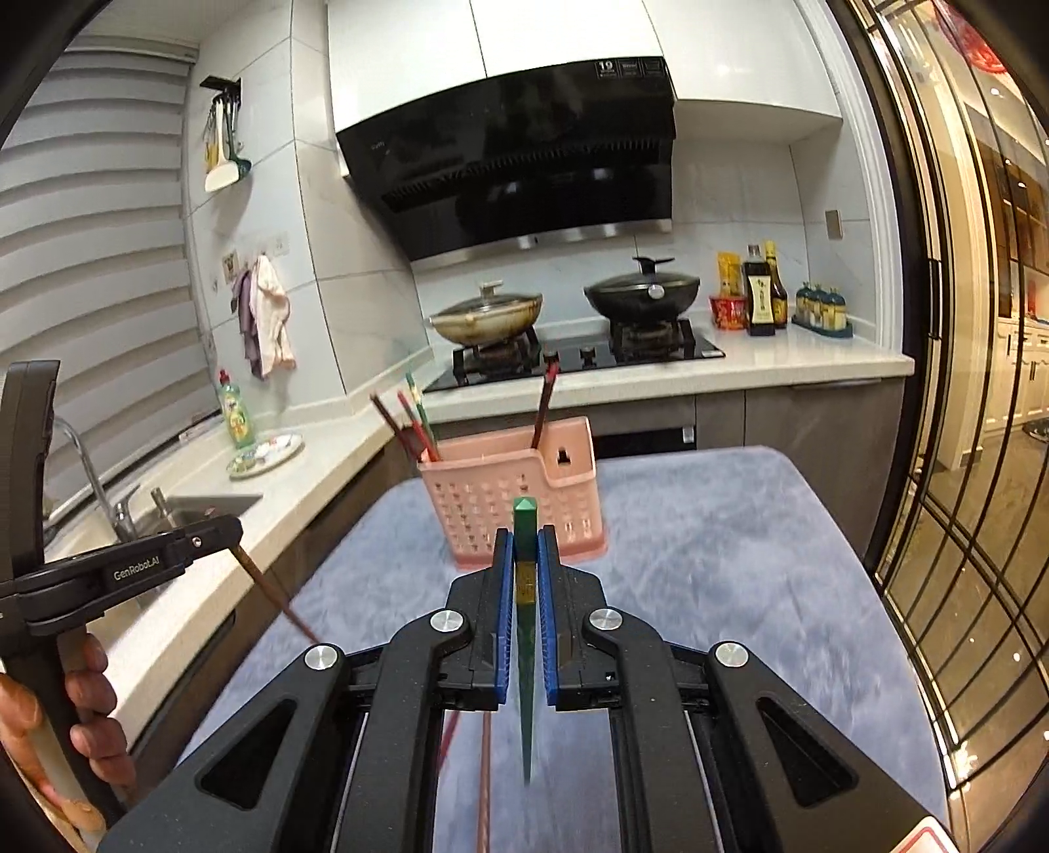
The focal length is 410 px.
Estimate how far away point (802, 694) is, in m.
0.220
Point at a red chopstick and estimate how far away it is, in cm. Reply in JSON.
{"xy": [431, 445], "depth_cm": 46.2}
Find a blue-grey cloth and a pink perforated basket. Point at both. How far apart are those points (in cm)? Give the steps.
Blue-grey cloth: at (722, 546), depth ≈ 41.0 cm
Pink perforated basket: at (478, 475), depth ≈ 41.6 cm
Difference across the image ≈ 28.2 cm
Depth difference = 41.6 − 41.0 = 0.6 cm
Total distance = √(difference across the image² + depth difference²) = √(28.2² + 0.6²) = 28.2 cm
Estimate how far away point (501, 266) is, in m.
1.313
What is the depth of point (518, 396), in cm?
87.7
